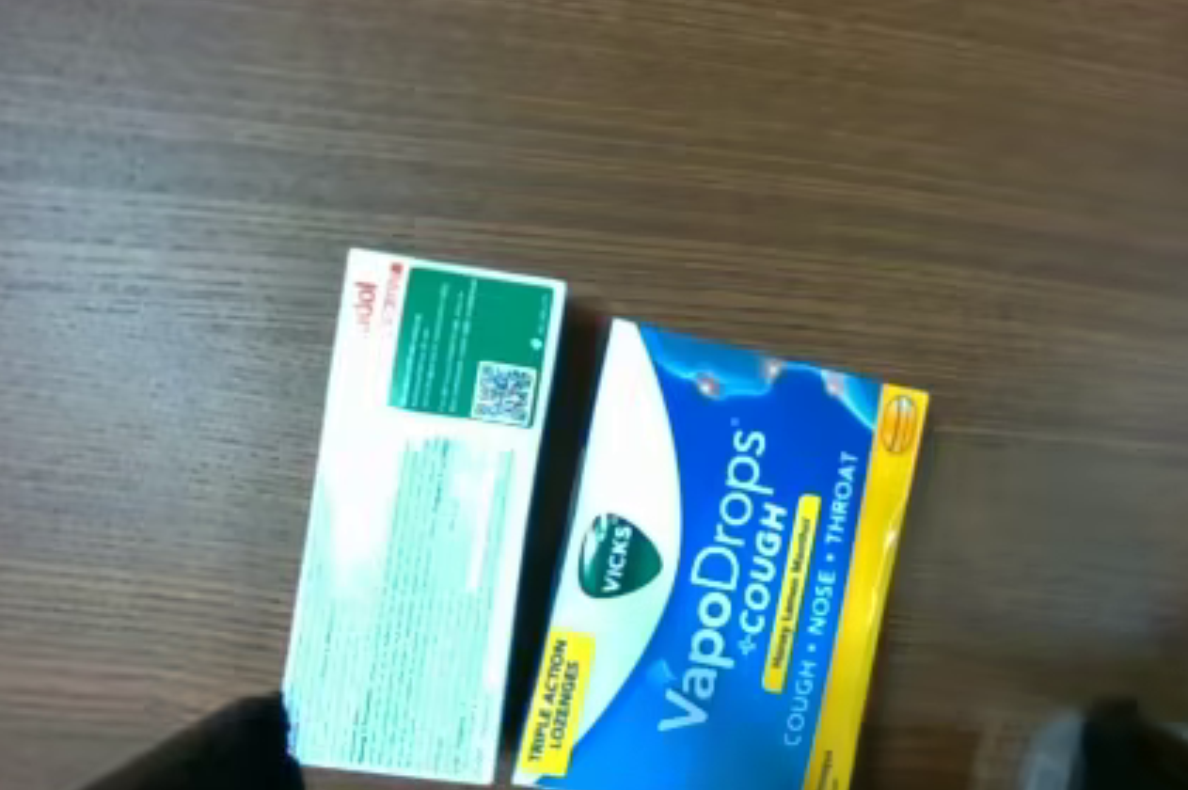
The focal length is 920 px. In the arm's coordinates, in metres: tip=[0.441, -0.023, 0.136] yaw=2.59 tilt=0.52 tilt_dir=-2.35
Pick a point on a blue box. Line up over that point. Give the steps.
Blue box: pixel (729, 588)
Going straight down, the gripper lands at: (616, 591)
Error right in the image: about 0.027 m
Error up in the image: about 0.000 m
Image right, in the arm's axes = (cos(yaw), sin(yaw)) = (cos(2.59), sin(2.59)) = (-0.852, 0.524)
Image up, in the arm's axes = (-sin(yaw), cos(yaw)) = (-0.524, -0.852)
Move = error right * image right + error up * image up = 0.027 * (-0.852, 0.524) + 0.000 * (-0.524, -0.852) = (-0.023, 0.014) m
Target = tip + move = (0.441, -0.023) + (-0.023, 0.014) = (0.418, -0.009) m
Length of the move = sqrt((-0.023)^2 + 0.014^2) = 0.027 m
Lined up before moving (within 0.02 m)? 0.027 >= 0.02, so no
